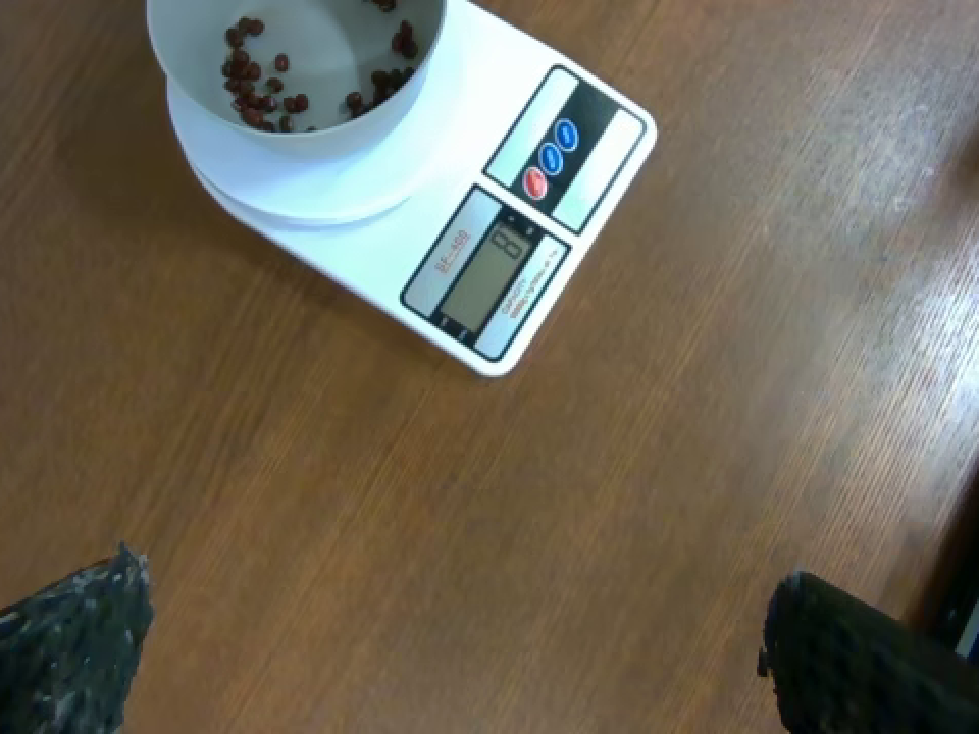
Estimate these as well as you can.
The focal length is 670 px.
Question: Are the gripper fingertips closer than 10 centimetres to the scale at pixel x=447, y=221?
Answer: No

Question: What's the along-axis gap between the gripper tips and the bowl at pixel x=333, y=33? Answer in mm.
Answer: 271

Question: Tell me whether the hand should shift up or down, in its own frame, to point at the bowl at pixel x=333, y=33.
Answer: up

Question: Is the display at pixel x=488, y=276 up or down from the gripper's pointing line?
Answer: down

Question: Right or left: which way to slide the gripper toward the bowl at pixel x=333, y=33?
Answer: left

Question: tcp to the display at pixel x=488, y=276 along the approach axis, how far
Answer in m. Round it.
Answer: 0.23

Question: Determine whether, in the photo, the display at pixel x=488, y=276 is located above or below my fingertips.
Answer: Above

